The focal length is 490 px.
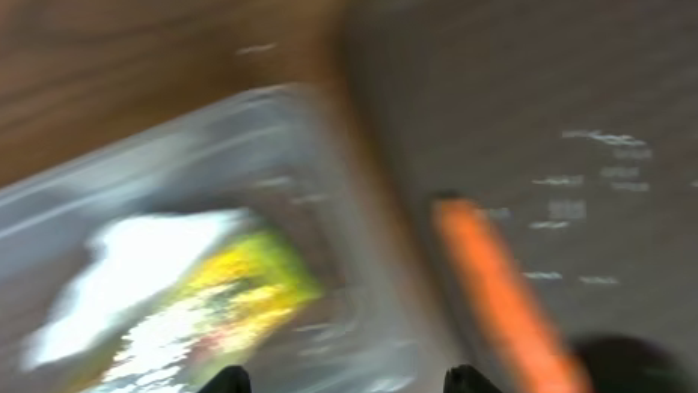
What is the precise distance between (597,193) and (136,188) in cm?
25.4

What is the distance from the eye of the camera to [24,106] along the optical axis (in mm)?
304

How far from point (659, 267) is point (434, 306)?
5.24 inches

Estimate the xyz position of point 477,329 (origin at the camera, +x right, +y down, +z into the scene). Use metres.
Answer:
(0.074, 0.077, 0.279)

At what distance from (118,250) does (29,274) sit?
0.07m

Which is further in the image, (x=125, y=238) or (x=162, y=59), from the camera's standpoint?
(x=162, y=59)

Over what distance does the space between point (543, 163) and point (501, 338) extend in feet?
0.35

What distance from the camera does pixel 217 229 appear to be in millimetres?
267

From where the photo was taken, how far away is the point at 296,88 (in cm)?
30.2

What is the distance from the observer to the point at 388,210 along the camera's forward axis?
0.29 meters

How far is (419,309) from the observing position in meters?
0.28

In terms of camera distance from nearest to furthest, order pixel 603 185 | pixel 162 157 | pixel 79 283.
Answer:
pixel 162 157 < pixel 79 283 < pixel 603 185

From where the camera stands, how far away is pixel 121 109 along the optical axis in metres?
0.30

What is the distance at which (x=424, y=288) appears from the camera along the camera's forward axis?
28.3cm

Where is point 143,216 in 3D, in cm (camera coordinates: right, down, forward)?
(-11.2, 1.1, 26.6)

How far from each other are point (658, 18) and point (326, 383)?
0.30 m

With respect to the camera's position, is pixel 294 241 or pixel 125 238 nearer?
pixel 125 238

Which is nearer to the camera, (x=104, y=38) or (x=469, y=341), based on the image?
(x=469, y=341)

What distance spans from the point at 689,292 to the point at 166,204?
0.30 meters

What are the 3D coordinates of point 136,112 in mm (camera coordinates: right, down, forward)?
(-131, -52, 303)

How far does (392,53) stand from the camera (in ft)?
0.99

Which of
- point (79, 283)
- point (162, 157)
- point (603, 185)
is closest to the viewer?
point (162, 157)

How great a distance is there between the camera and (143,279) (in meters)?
0.26
